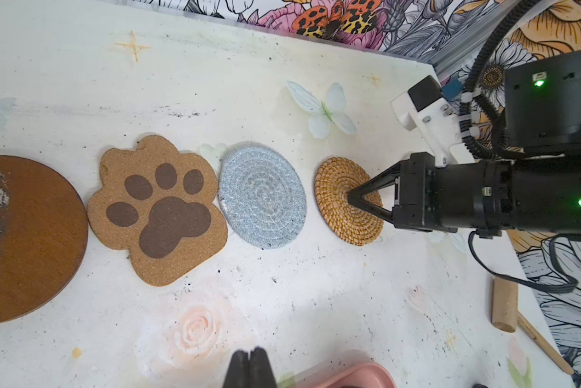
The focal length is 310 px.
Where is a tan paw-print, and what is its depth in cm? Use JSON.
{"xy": [152, 211], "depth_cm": 27.0}
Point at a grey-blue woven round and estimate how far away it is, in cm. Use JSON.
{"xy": [262, 201], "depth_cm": 32.7}
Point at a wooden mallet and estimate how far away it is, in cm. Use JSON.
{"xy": [508, 316], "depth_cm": 42.5}
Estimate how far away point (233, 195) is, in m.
0.31
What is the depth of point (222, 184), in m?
0.31
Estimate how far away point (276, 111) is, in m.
0.39
